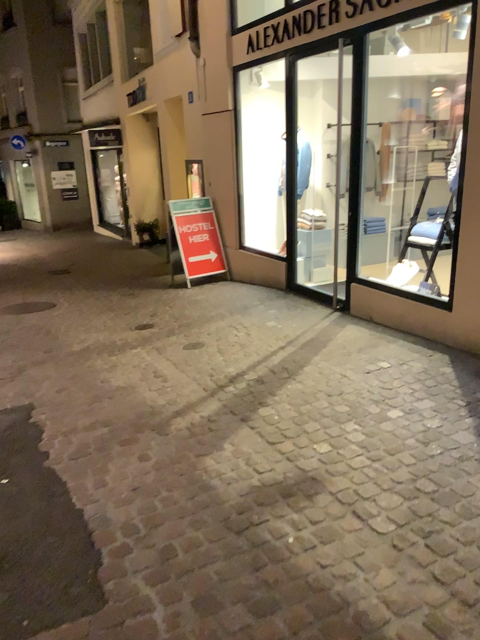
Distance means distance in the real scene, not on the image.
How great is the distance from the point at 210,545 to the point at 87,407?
5.39ft

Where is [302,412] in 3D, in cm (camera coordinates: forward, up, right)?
(319, -60, 38)

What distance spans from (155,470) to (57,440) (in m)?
0.71

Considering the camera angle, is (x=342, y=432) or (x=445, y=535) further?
(x=342, y=432)

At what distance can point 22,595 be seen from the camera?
6.15 ft

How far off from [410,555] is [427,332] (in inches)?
104

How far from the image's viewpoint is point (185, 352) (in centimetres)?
441

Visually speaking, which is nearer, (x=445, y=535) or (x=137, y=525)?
(x=445, y=535)

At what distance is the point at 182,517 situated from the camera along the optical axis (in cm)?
225

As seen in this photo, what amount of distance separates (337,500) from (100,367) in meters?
2.45

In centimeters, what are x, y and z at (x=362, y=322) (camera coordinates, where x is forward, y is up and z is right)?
(486, -9, 113)

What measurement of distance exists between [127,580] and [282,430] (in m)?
1.30

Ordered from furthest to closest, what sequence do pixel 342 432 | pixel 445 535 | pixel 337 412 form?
pixel 337 412
pixel 342 432
pixel 445 535

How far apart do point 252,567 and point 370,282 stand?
344 centimetres

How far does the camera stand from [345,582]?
6.05 ft

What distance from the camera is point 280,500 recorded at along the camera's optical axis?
234 cm

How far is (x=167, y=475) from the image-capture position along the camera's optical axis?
259 centimetres

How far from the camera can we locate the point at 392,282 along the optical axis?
15.7ft

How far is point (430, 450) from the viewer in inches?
105

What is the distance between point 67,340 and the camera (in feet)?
16.3

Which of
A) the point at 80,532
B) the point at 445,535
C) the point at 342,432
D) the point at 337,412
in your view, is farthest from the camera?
the point at 337,412

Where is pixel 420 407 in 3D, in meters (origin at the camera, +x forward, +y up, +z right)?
(3.15, -0.56, 1.07)
